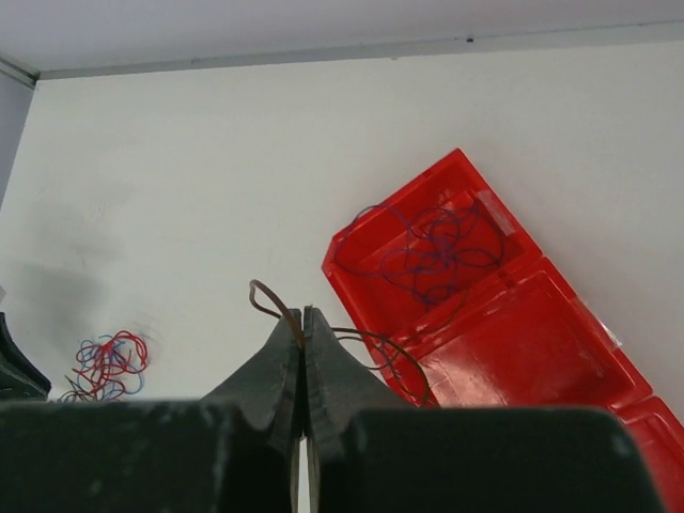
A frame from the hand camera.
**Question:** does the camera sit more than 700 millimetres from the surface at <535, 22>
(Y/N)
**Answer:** N.

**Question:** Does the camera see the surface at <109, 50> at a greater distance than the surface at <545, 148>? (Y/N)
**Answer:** Y.

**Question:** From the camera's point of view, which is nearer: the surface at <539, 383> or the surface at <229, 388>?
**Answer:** The surface at <229, 388>.

